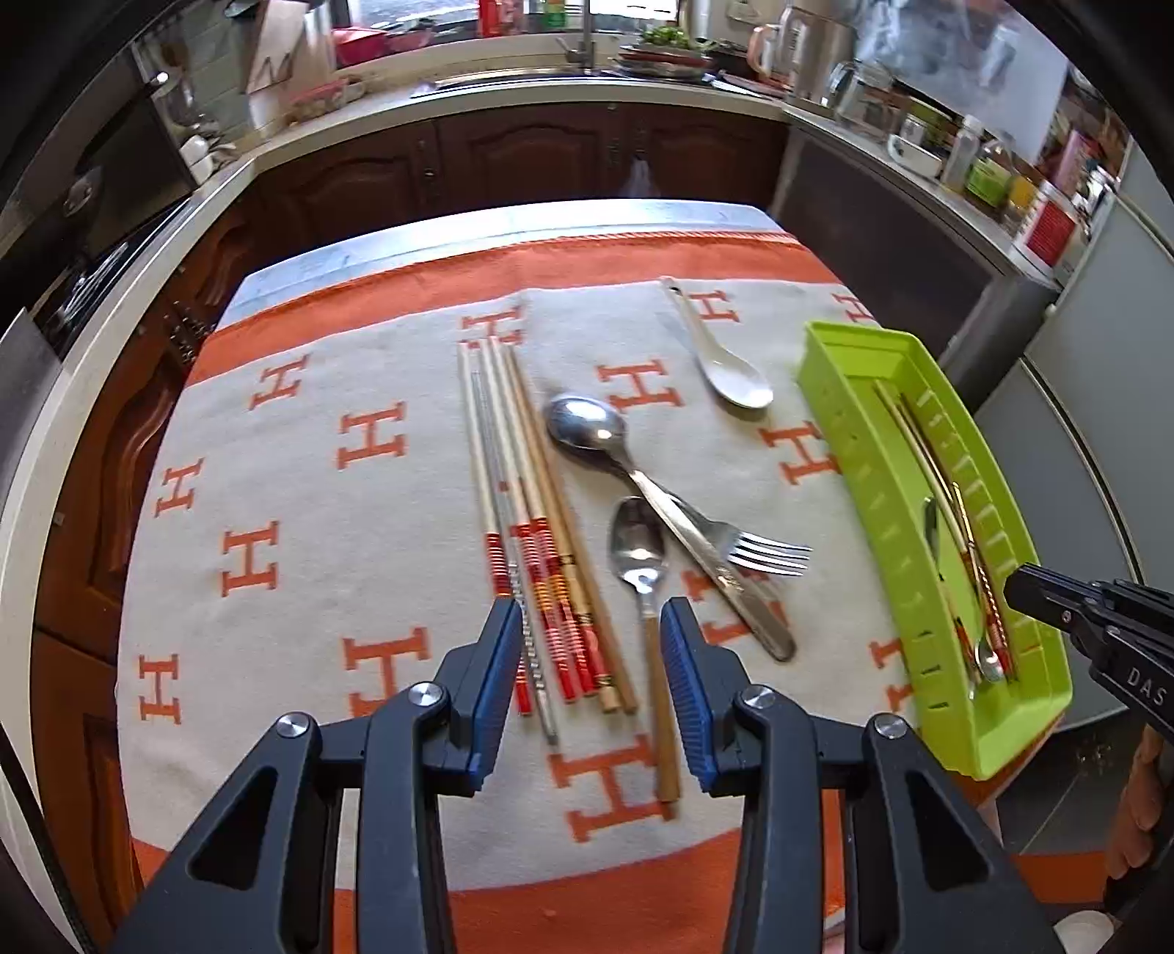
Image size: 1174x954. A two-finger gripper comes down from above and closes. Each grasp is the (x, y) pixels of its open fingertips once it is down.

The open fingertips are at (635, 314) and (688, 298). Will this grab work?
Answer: No

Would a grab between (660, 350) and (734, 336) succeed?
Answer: Yes

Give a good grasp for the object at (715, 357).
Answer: [[680, 355], [729, 343]]

